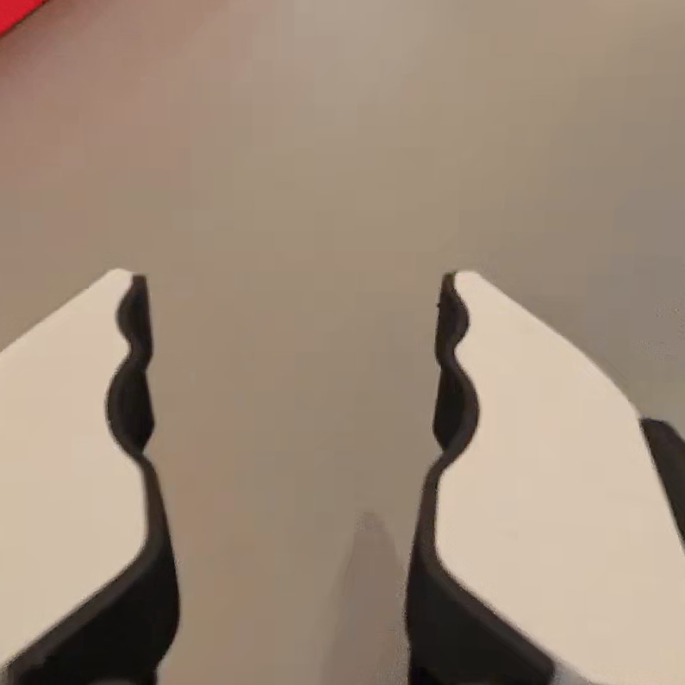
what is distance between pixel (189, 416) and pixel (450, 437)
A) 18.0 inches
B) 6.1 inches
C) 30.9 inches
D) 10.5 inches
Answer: B)
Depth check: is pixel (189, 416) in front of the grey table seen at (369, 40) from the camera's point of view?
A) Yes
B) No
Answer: A)
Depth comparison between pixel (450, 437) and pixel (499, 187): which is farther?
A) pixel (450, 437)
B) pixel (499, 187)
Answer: B)
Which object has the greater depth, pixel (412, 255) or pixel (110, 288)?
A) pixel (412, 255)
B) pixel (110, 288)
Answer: A)
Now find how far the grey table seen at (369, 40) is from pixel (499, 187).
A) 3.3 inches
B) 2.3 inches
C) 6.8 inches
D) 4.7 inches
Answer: D)
